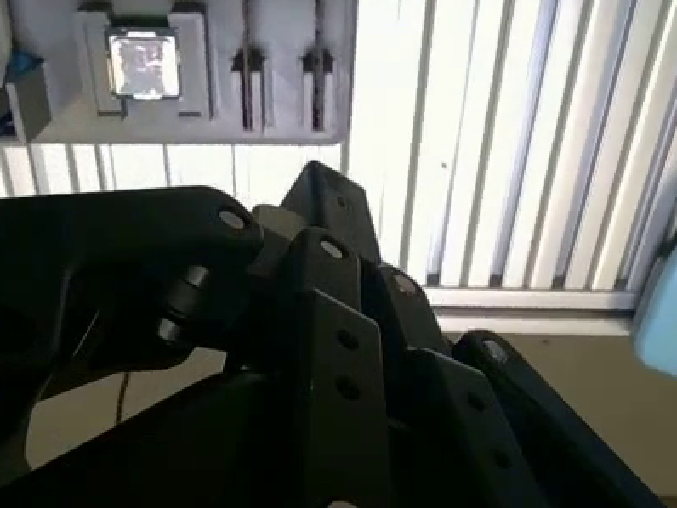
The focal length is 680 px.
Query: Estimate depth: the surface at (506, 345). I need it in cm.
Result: 12.2 cm
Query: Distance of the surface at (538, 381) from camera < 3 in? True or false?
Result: false
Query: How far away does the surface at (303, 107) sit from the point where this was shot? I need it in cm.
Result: 33.5 cm
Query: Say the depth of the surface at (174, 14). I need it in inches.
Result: 12.4 in
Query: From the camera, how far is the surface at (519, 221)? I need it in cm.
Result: 40.7 cm
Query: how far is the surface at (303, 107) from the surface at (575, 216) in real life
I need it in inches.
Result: 7.2 in
